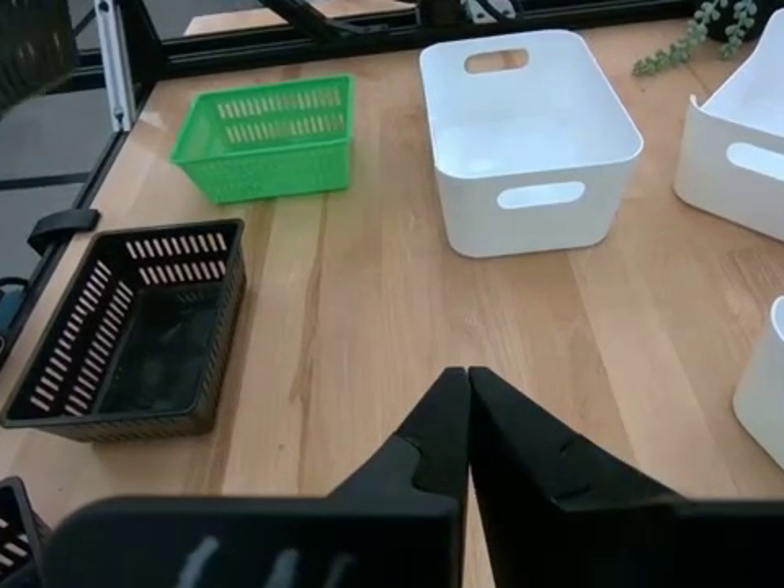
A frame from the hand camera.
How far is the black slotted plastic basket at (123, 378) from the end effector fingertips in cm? 31.9
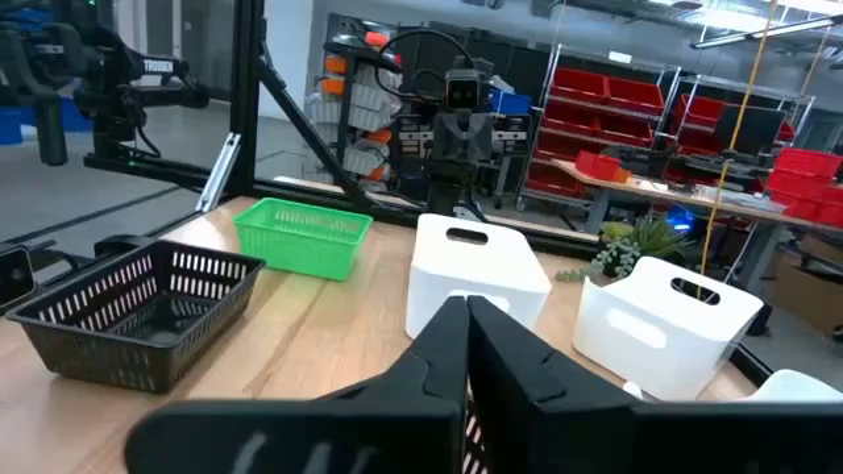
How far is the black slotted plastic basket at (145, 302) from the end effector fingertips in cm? 38.2
